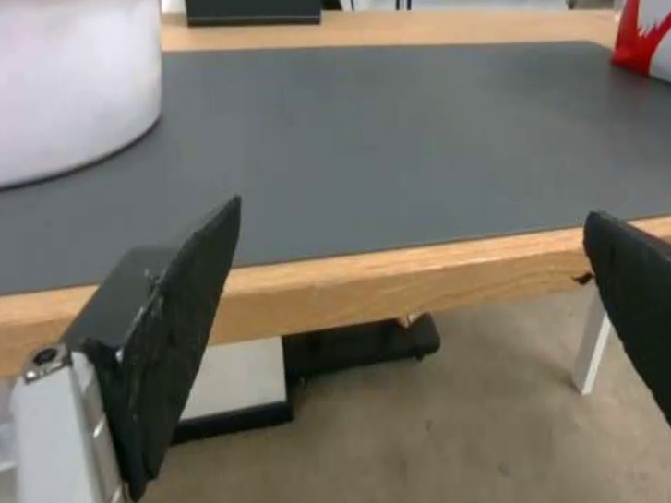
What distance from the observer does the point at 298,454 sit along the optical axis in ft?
3.73

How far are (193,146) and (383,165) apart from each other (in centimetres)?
14.9

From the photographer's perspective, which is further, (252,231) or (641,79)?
(641,79)

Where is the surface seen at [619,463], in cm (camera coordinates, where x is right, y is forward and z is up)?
(71.0, 106.9, -39.9)

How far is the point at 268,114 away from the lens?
1.341 feet

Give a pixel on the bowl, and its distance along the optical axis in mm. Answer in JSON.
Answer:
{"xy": [35, 77], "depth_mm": 283}

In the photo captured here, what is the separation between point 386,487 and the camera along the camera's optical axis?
1.06 meters

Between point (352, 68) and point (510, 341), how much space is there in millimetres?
1080

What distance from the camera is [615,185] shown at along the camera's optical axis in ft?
1.00

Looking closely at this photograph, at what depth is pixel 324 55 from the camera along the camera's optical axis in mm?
560

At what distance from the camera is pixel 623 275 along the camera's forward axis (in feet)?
0.34

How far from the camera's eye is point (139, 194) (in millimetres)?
303

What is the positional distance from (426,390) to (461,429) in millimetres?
130

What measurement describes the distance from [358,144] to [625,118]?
0.26 meters

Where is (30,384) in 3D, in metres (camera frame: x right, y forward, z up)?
(-0.049, 0.076, -0.016)

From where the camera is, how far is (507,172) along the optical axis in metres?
0.32

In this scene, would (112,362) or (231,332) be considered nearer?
(112,362)

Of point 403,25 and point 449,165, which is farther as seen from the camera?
point 403,25
